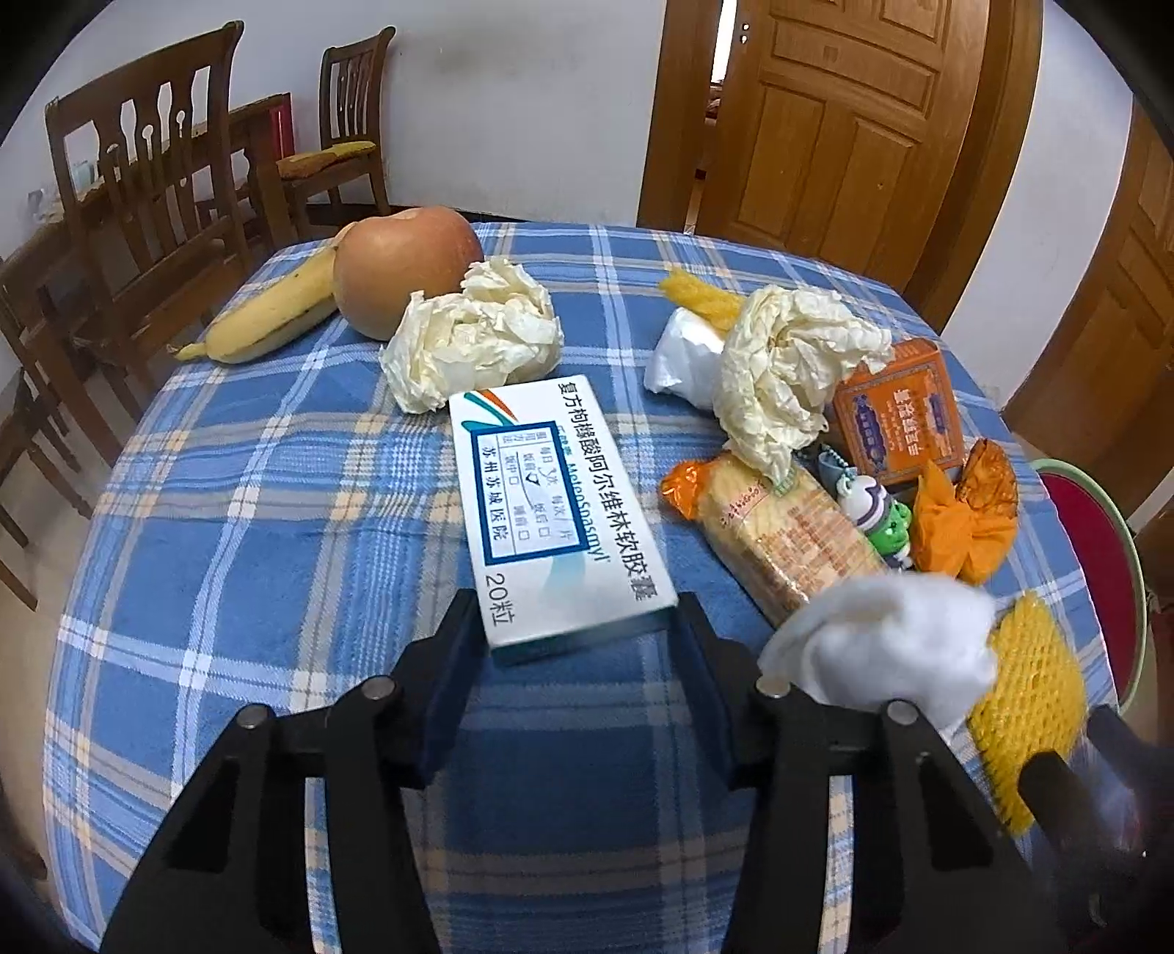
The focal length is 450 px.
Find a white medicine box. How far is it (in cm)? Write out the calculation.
Location: (558, 507)
Opposite edges: (465, 526), (634, 491)
Apparent span = √((634 − 465)² + (526 − 491)²) = 173 px
Real span ≈ 4.8 cm
Distance from the camera = focal length × real span / apparent span = 450 × 4.8 / 173 = 12.5 cm
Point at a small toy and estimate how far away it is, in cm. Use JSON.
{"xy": [881, 522], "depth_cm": 12.9}
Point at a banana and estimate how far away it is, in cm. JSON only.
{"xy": [272, 309], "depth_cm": 17.6}
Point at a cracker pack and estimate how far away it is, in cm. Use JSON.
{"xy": [793, 544], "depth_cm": 12.4}
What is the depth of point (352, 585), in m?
0.126
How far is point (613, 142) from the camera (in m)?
1.030
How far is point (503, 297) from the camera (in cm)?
15.6
